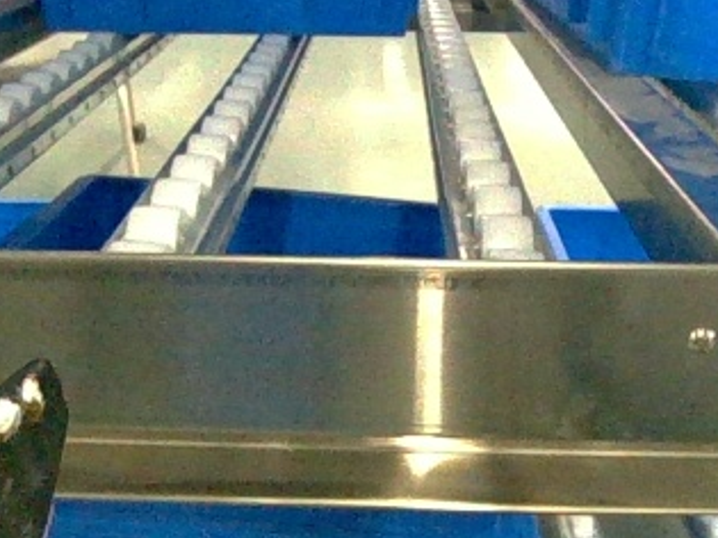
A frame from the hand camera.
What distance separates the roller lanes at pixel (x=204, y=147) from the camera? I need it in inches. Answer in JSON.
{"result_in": 20.0}
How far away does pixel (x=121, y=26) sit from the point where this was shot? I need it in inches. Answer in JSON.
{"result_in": 30.2}
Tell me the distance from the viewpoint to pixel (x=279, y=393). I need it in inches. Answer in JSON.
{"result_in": 12.5}
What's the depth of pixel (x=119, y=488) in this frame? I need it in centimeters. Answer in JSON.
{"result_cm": 32.8}
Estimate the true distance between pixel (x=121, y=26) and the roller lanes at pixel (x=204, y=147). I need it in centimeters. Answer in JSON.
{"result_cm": 31.5}
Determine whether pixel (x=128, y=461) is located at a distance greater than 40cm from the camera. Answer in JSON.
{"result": false}
